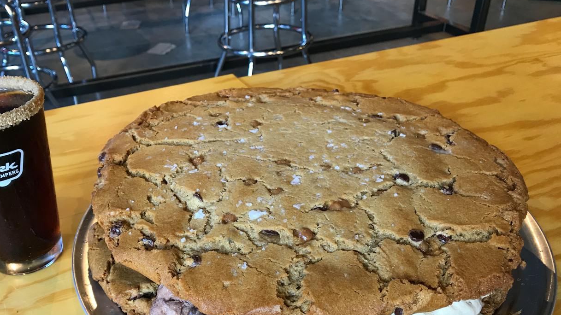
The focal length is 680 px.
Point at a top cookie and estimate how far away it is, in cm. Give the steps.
Position in the image: (309, 207)
Opposite edges: (96, 190), (519, 223)
Apparent size = sqrt((519 - 96)^2 + (223 - 190)^2) = 424 px
Real size: about 31.8 cm
Depth = focal length * real size / apparent size = 680 * 31.8 / 424 = 51.0 cm
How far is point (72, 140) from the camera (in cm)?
73.8
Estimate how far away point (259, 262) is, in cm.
45.9
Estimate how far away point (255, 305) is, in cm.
43.1
